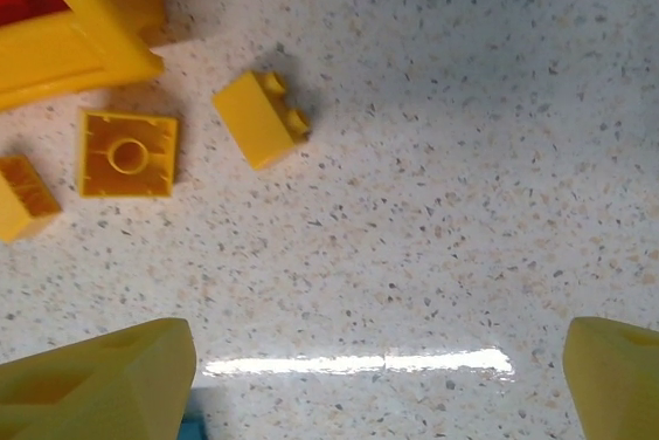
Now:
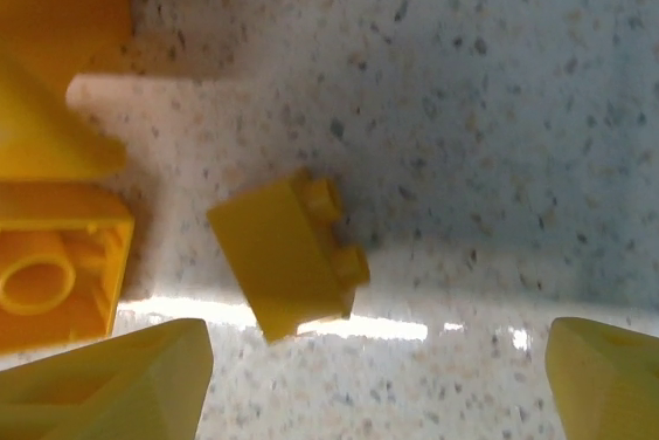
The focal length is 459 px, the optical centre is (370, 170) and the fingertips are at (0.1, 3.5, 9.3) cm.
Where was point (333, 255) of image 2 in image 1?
[284, 116]
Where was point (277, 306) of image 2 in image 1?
[255, 147]
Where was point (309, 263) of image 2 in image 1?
[268, 118]
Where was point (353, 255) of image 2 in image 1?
[295, 114]
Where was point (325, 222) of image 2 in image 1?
[277, 96]
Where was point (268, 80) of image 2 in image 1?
[239, 29]
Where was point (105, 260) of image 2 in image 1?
[164, 154]
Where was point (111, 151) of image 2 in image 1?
[156, 59]
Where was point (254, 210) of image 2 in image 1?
[234, 91]
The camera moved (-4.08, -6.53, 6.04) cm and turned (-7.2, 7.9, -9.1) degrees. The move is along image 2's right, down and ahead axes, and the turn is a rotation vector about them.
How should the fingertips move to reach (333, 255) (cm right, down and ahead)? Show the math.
In image 1: (284, 116)
Lens distortion: small
Corrected for the turn = (284, 116) rotated by (7.2, -7.9, 9.1) degrees = (229, 34)
Disparity in y = 34 − 255 = -221 px
Pixels from centre = 34 − 170 = -136 px
Depth = (focal length × move down − pixels from centre × move ahead) ÷ disparity = (459 × (-6.53) − (-136) × 6.04) ÷ (-221) = (-2997.27 − (-821.44)) ÷ (-221) = -2175.83 ÷ (-221) = 9.8 cm
Right of the camera = (x − centre x) × depth ÷ focal length = (333 − 370) × 9.8 ÷ 459 = -0.8 cm
Down from the camera = (y − centre y) × depth ÷ focal length = (255 − 170) × 9.8 ÷ 459 = 1.8 cm
From the fingertips = (right, down, depth) − fingertips = (-0.8, 1.8, 9.8) − (0.1, 3.5, 9.3) = (-0.9, -1.7, 0.5) cm
Between the fingers? maybe
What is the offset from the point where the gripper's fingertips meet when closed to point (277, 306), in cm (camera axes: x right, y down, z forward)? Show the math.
In image 1: (255, 147)
Lens distortion: small
Corrected for the turn = (255, 147) rotated by (7.2, -7.9, 9.1) degrees = (193, 62)
Disparity in y = 62 − 306 = -244 px
Pixels from centre = 62 − 170 = -108 px
Depth = (focal length × move down − pixels from centre × move ahead) ÷ disparity = (459 × (-6.53) − (-108) × 6.04) ÷ (-244) = (-2997.27 − (-652.32)) ÷ (-244) = -2344.95 ÷ (-244) = 9.6 cm
Right of the camera = (x − centre x) × depth ÷ focal length = (277 − 370) × 9.6 ÷ 459 = -1.9 cm
Down from the camera = (y − centre y) × depth ÷ focal length = (306 − 170) × 9.6 ÷ 459 = 2.8 cm
From the fingertips = (right, down, depth) − fingertips = (-1.9, 2.8, 9.6) − (0.1, 3.5, 9.3) = (-2.0, -0.7, 0.3) cm
Between the fingers? maybe
